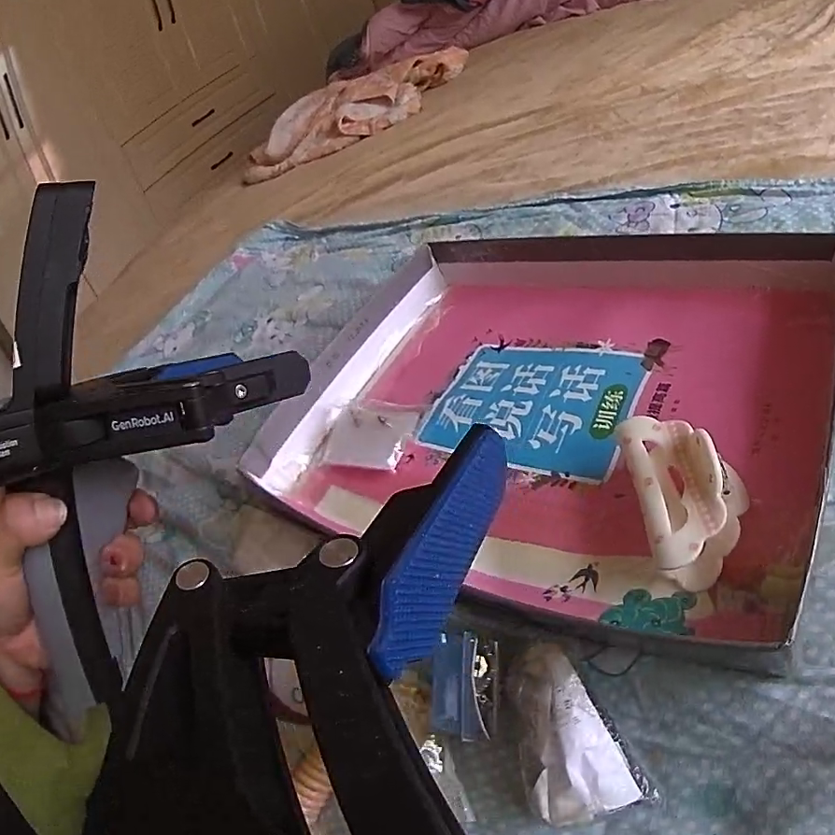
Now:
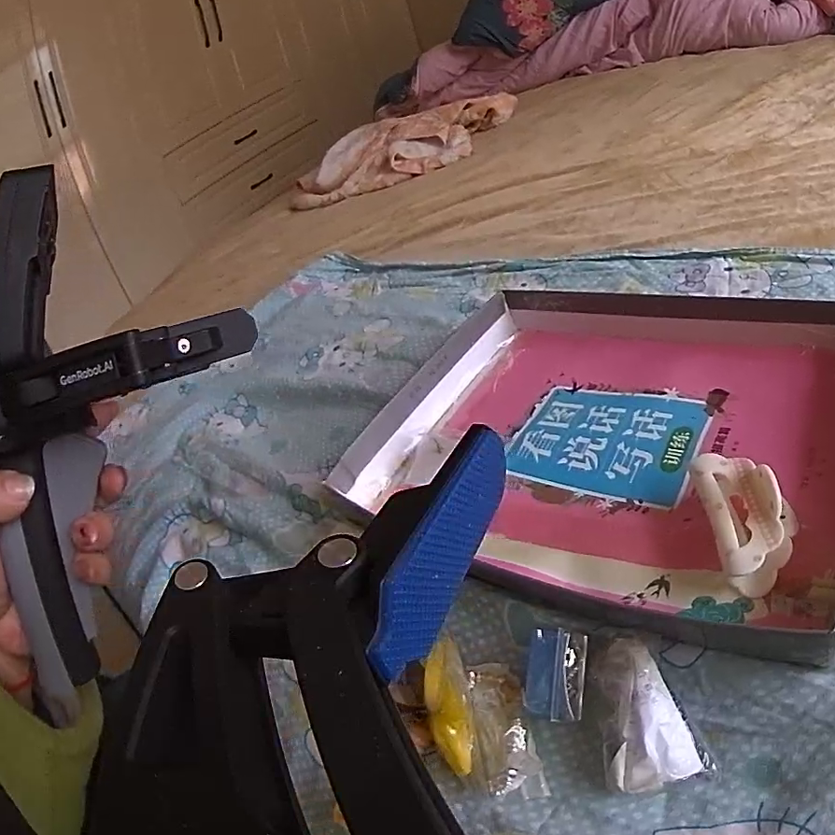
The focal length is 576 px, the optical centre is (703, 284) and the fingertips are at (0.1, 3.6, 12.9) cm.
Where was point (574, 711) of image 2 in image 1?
[489, 729]
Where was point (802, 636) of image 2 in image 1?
[747, 649]
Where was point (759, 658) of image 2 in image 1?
[705, 664]
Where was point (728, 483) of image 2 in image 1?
[661, 452]
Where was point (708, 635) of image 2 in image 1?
[643, 640]
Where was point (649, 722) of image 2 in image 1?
[571, 746]
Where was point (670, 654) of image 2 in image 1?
[599, 659]
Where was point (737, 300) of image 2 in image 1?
[683, 237]
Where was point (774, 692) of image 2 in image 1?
[723, 707]
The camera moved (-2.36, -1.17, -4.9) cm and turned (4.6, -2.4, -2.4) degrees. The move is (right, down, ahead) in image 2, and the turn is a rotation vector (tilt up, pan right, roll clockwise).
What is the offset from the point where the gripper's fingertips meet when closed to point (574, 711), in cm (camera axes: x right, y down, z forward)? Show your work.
Match in image 1: (489, 729)
Lens distortion: too large to triangulate
Depth ~ 18.7 cm
Right of the camera ~ -5.4 cm
Down from the camera ~ 17.8 cm
From the fingertips = (right, down, depth) - fingertips = (-5.4, 17.8, 18.7) - (0.1, 3.6, 12.9) = (-5.5, 14.2, 5.8) cm
If I closed now, would that point be between the fingertips? no
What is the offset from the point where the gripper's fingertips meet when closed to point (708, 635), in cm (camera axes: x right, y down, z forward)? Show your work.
Match in image 1: (643, 640)
Lens distortion: large, but it has little effect on this depth
With the camera's turn undone = (643, 640) rotated by (-4.6, 2.4, 2.4) degrees = (648, 703)
Shift in y = 703 - 635 = 68 px
Pixels from centre = 703 - 284 = 419 px
Depth = (focal length * move down - pixels from centre * move ahead) / shift = (576 * (-1.17) - 419 * (-4.9)) / 68 = (-673.92 - (-2053.1)) / 68 = 1379.18 / 68 = 20.3 cm
Right of the camera ~ 0.2 cm
Down from the camera ~ 14.3 cm
From the fingertips = (right, down, depth) - fingertips = (0.2, 14.3, 20.3) - (0.1, 3.6, 12.9) = (0.1, 10.7, 7.4) cm
If I closed now, would that point be between the fingertips? no
